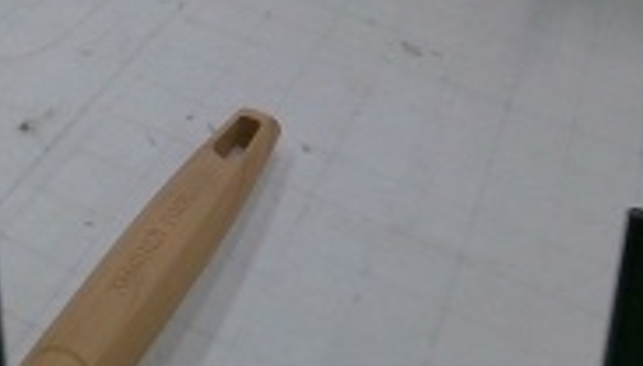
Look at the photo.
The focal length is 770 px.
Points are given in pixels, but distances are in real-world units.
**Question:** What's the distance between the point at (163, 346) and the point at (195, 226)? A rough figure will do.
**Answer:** ~0.03 m

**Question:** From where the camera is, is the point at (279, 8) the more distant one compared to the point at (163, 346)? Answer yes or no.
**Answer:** Yes

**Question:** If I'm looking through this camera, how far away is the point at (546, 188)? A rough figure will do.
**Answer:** ~0.26 m

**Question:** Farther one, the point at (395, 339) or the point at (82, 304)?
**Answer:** The point at (395, 339)

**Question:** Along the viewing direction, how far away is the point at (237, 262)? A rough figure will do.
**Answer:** ~0.21 m

